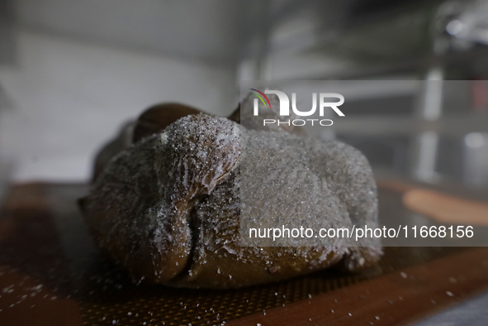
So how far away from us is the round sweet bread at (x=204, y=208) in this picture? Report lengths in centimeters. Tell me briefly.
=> Roughly 14.2 centimeters from the viewpoint.
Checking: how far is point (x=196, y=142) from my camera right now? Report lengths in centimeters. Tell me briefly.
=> 13.7 centimeters from the camera.
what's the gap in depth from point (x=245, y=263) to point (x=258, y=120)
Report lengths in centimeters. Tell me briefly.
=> About 2.5 centimeters.
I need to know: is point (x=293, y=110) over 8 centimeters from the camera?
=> yes
